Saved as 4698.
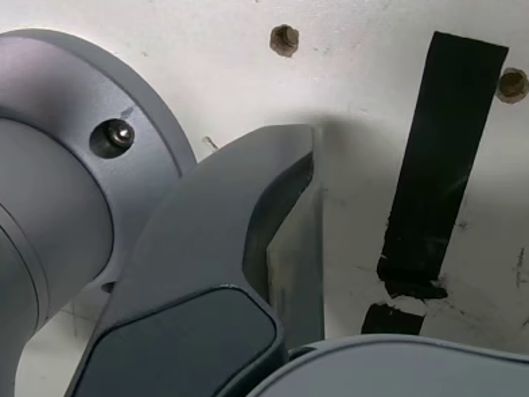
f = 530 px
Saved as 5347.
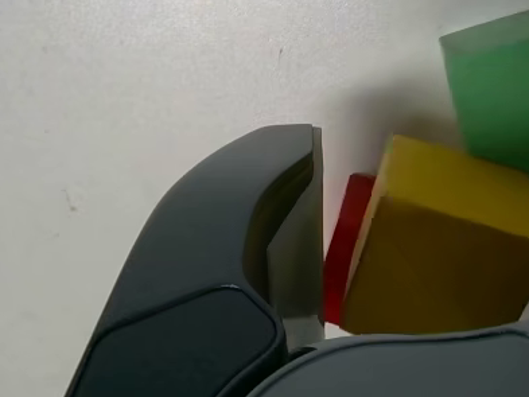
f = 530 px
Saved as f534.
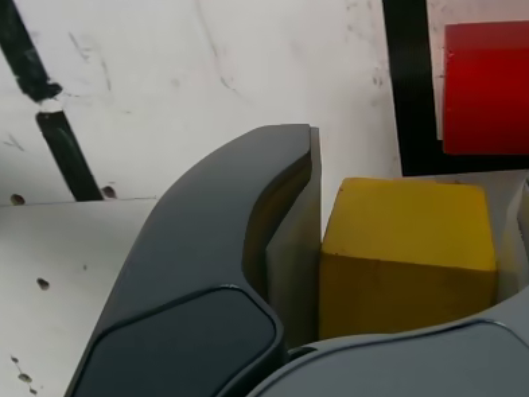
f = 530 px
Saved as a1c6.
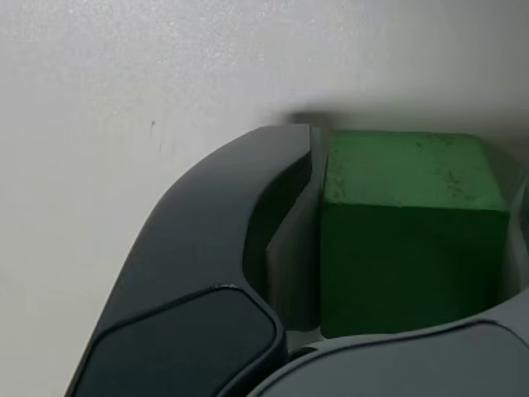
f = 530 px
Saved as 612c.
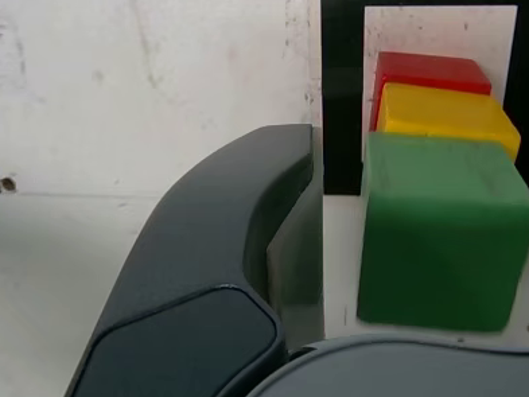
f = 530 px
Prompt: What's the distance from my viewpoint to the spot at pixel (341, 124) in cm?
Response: 23.7

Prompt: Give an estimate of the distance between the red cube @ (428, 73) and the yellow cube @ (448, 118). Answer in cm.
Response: 4.2

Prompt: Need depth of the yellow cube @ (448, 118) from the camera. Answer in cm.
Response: 15.3

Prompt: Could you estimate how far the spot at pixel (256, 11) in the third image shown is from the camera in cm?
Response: 22.7

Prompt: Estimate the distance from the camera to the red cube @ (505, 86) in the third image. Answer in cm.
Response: 17.5

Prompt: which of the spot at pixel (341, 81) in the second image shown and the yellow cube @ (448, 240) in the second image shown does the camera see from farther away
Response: spot at pixel (341, 81) in the second image shown

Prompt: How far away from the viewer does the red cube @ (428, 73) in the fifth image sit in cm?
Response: 18.8

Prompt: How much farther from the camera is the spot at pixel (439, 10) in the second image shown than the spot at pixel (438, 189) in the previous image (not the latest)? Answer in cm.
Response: 5.0

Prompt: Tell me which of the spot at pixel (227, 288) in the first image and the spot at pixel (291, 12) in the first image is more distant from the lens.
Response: spot at pixel (291, 12) in the first image

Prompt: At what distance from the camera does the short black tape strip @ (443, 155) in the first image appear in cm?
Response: 14.4

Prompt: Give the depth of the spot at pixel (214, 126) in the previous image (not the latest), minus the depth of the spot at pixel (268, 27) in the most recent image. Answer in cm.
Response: -7.8

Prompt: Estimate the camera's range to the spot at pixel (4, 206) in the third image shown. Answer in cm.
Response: 33.1

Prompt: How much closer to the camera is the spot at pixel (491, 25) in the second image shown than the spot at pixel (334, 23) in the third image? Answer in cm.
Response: 7.1

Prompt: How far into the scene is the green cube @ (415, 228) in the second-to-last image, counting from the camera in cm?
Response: 10.4

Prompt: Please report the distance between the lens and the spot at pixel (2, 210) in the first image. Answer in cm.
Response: 14.0

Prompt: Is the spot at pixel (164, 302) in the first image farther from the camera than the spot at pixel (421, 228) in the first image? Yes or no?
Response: no

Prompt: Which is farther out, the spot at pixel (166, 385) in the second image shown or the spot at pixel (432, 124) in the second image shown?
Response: spot at pixel (432, 124) in the second image shown

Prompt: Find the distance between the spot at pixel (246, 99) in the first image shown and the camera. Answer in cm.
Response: 15.6

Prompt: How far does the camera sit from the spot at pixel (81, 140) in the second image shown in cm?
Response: 21.5

